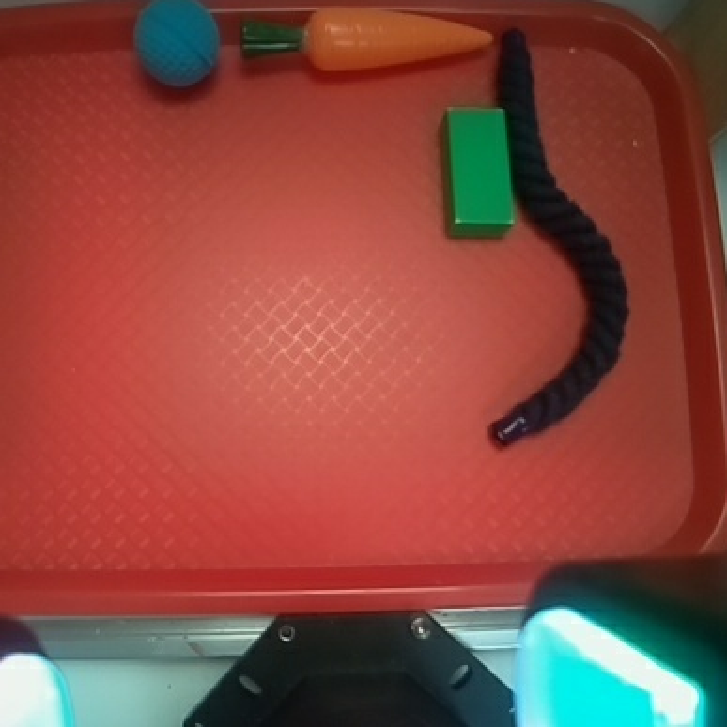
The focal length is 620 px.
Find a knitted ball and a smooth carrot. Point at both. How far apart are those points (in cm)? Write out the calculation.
Knitted ball: pixel (179, 42), depth ≈ 27.9 cm
Smooth carrot: pixel (397, 42), depth ≈ 29.2 cm
Offset across the image ≈ 10.3 cm
Depth offset = 29.2 - 27.9 = 1.3 cm
Straight-line distance = √(offset across the image² + depth offset²) = √(10.3² + 1.3²) = 10.4 cm
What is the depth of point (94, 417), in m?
0.293
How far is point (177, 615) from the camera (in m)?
0.288
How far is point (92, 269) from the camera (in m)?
0.299
